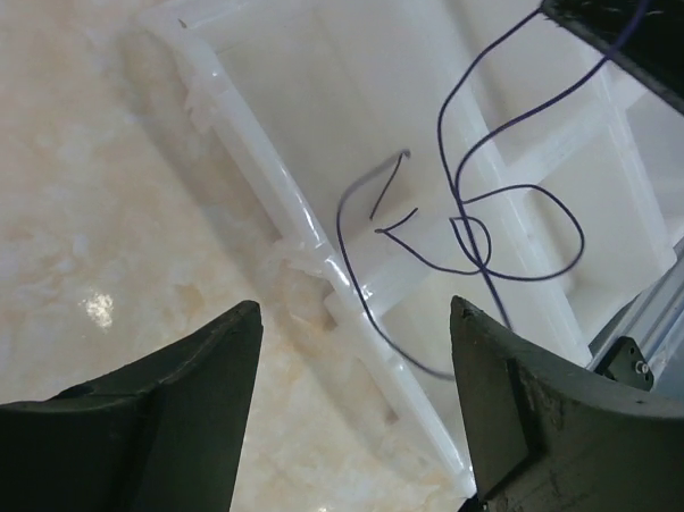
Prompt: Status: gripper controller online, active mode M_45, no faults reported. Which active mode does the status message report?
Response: Mode M_45

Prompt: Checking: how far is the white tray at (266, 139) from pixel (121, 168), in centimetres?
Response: 9.9

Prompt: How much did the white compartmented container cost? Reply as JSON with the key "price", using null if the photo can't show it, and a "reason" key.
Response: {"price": null, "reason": "The photo can't show what the container cost."}

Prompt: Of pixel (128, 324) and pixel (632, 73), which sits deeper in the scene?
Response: pixel (128, 324)

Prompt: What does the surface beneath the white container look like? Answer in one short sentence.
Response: It is a shiny, beige surface with a mottled, marble-like pattern.

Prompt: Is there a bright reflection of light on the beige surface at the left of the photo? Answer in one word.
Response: Yes

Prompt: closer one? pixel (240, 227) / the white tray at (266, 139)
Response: white tray at (266, 139)

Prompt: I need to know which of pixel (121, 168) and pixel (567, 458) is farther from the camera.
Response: pixel (121, 168)

